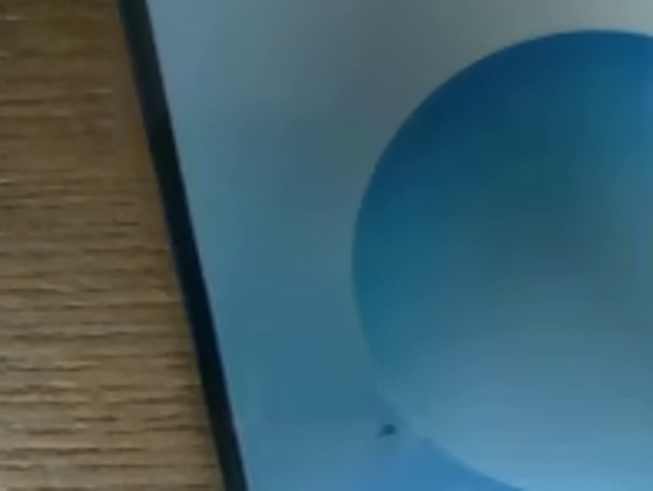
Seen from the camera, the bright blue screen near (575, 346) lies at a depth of 10.0cm.
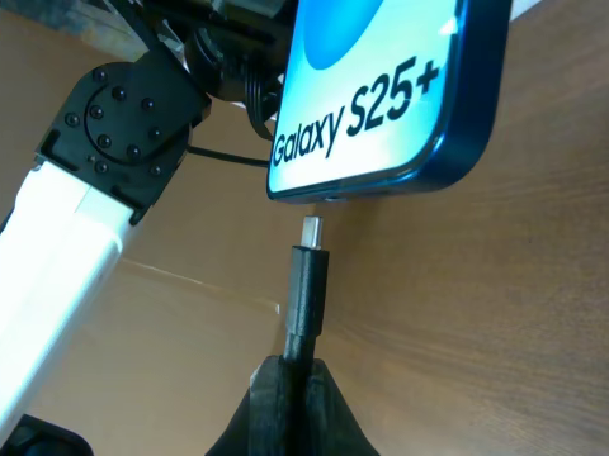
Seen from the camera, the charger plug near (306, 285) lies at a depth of 9.4cm.
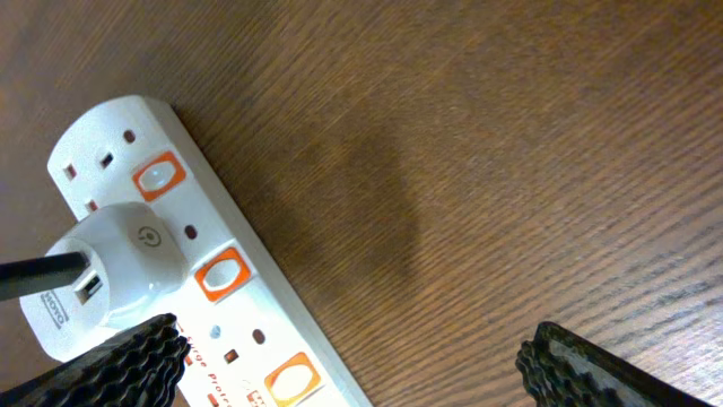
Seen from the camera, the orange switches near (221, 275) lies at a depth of 15.9cm.
